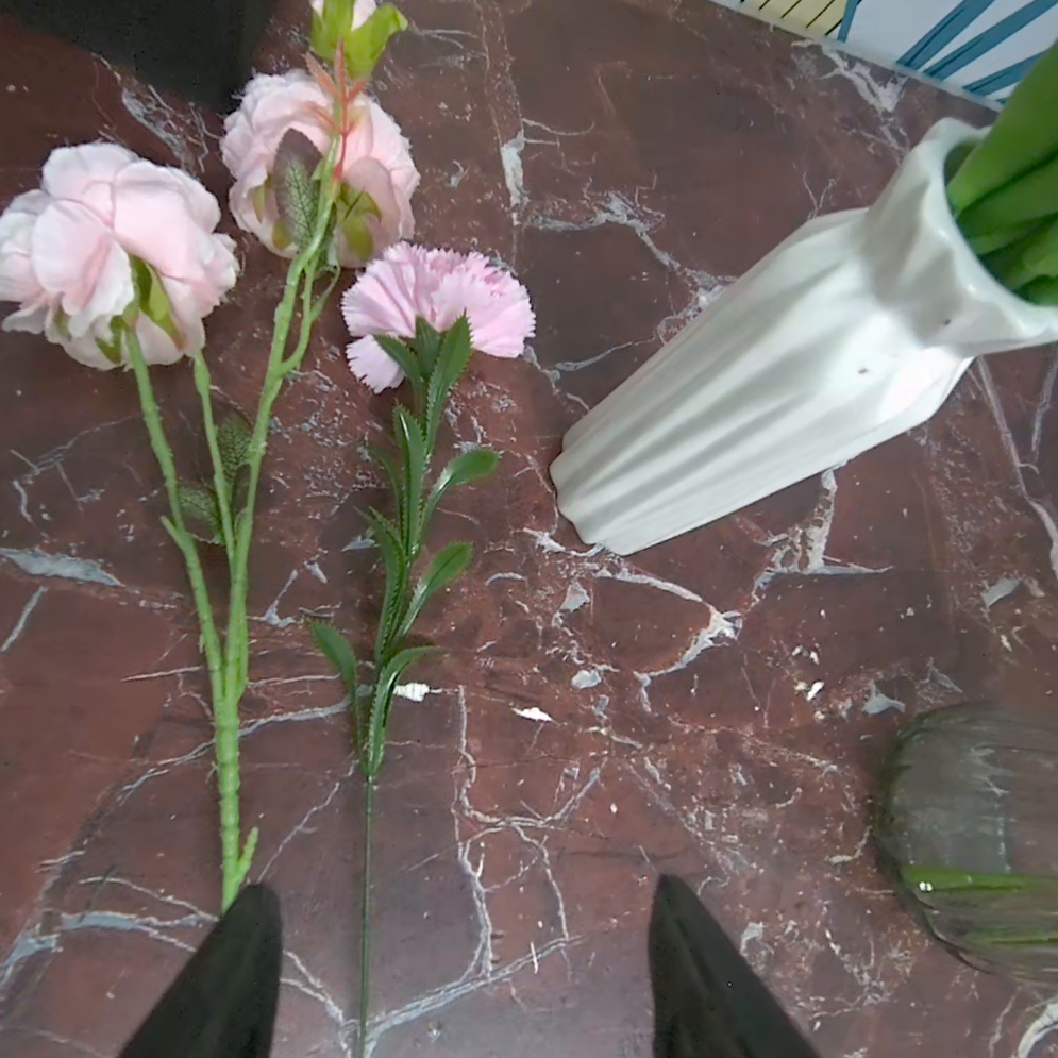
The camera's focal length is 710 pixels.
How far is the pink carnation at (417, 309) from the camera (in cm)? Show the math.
Actual size ≈ 7.1 cm
Edge pixels: (347, 327), (520, 284)
Apparent size = √((520 − 347)² + (327 − 284)²) = 178 px
Distance = focal length × actual size ÷ apparent size = 710 × 7.1 ÷ 178 = 28.3 cm
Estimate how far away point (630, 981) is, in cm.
27.0
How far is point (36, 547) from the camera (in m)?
0.244
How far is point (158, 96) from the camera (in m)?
0.306
